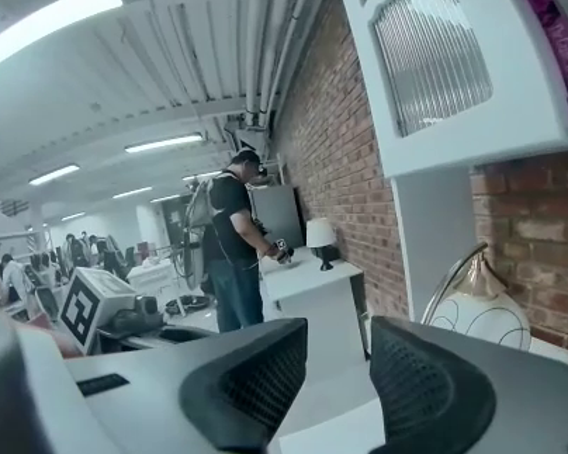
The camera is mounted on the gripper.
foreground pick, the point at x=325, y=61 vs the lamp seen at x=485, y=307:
The lamp seen at x=485, y=307
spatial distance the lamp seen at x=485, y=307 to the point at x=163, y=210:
15.1 ft
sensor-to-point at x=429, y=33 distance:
0.6 ft
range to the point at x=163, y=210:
13.1 ft
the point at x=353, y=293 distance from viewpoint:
4.4 ft
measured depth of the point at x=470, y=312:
0.5 ft
